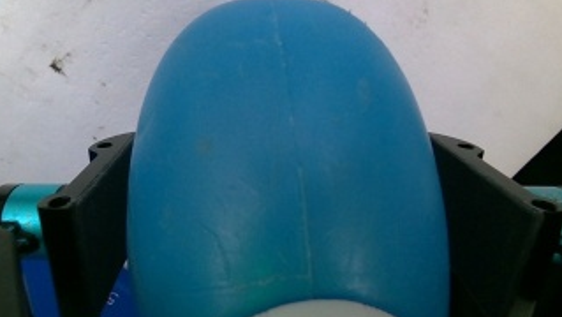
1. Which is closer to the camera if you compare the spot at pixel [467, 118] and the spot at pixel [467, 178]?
The spot at pixel [467, 178]
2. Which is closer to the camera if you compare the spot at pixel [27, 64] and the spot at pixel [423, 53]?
The spot at pixel [27, 64]
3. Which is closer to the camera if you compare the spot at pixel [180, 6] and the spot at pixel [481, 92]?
The spot at pixel [180, 6]
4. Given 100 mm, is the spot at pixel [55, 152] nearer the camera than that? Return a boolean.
False
